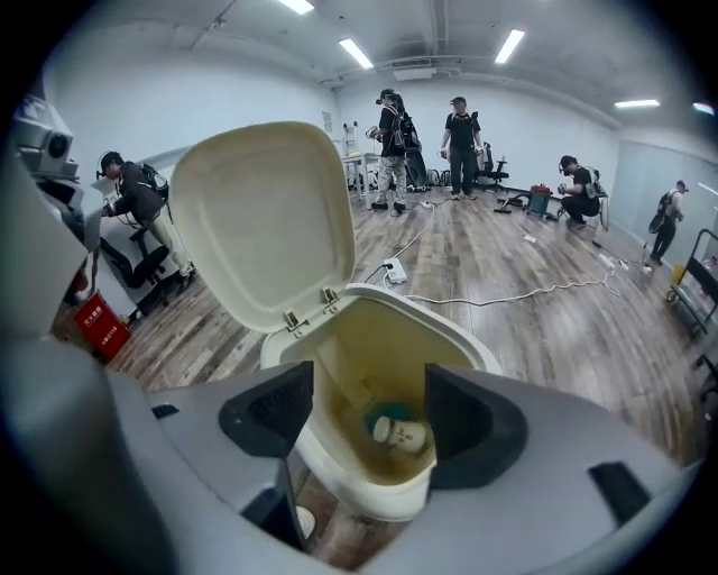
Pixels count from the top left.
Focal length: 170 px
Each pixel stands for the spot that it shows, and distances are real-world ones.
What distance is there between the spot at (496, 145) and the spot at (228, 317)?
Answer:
About 577 centimetres.
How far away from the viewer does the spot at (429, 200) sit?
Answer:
About 250 centimetres.
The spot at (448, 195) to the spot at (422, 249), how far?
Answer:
About 229 centimetres.
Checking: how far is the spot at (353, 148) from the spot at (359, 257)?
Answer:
About 484 centimetres.
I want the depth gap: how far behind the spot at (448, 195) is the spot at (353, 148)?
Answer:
About 156 centimetres.
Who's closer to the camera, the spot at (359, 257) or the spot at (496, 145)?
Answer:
The spot at (359, 257).
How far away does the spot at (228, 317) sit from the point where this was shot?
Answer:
About 86 centimetres.
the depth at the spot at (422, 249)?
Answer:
About 122 centimetres.
